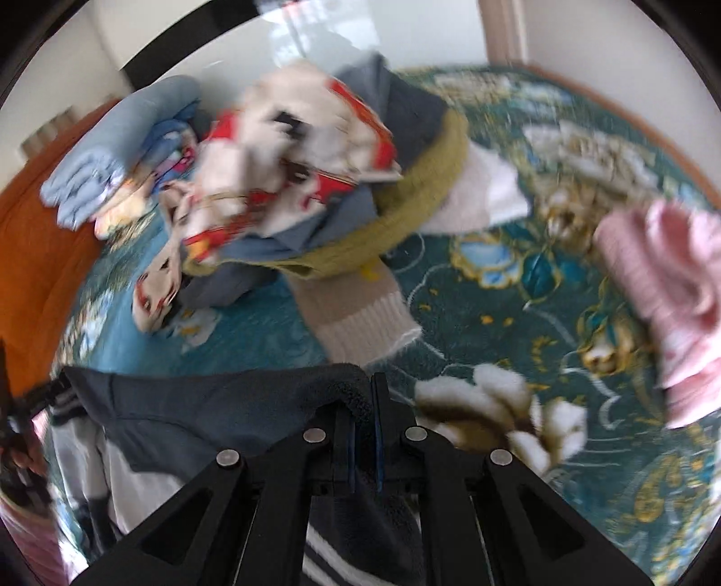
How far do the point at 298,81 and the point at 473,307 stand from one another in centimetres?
22.3

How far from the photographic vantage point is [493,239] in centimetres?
25.5

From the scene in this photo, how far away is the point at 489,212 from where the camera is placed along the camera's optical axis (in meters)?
0.260

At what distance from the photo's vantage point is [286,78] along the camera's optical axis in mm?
137

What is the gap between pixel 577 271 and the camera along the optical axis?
0.669ft

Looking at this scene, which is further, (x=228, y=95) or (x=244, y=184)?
(x=228, y=95)

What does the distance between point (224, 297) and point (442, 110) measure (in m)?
0.334

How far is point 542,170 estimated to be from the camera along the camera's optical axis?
0.291 m

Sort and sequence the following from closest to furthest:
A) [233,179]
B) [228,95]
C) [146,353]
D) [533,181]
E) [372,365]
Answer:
[233,179], [372,365], [533,181], [146,353], [228,95]

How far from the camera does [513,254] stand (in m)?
0.237

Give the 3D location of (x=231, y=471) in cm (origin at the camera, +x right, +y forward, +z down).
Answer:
(-3.3, 5.7, 4.1)

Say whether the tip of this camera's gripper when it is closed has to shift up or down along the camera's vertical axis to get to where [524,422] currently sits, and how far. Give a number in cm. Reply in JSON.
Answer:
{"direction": "down", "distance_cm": 4.3}

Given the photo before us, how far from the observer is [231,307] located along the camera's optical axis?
324 millimetres

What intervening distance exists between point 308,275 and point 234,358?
12.8 centimetres

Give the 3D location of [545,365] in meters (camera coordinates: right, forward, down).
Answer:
(0.144, 0.175, 0.043)

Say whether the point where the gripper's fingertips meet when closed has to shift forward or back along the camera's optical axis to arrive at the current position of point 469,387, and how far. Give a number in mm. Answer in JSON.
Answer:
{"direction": "forward", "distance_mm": 59}

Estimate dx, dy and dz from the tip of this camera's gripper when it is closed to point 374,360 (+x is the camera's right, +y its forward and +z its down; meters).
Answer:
(0.011, 0.092, 0.004)

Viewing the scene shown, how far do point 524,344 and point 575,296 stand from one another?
75 millimetres

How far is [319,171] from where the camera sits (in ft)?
0.650

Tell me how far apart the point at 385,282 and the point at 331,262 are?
0.052 m

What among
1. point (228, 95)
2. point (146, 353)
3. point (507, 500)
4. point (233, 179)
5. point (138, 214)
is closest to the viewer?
point (507, 500)

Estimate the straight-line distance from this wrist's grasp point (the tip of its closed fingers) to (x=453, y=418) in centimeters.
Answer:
9.3

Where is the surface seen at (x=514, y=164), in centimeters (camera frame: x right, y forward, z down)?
(22.5, 31.2, -21.1)

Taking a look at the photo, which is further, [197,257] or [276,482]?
[197,257]

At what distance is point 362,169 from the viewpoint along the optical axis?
7.24 inches

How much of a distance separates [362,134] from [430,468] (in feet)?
0.599
